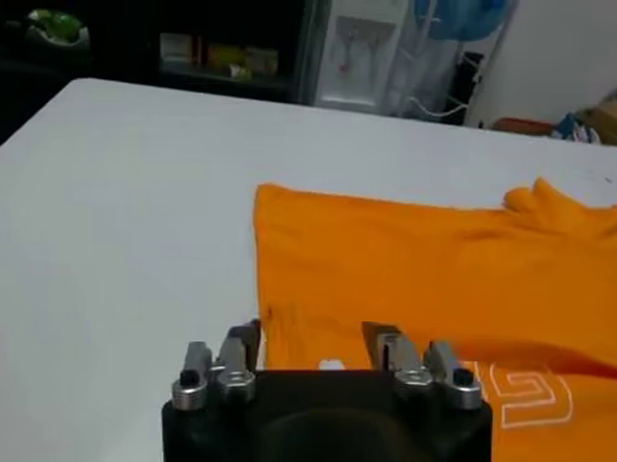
the spot at [376, 59] camera range (m)	1.69
camera range to the spot at [255, 177] (m)	0.49
depth reading for the spot at [519, 63] (m)	2.17
additional distance the spot at [270, 65] beyond the spot at [336, 323] (m)	1.54
the spot at [380, 244] camera depth (m)	0.42
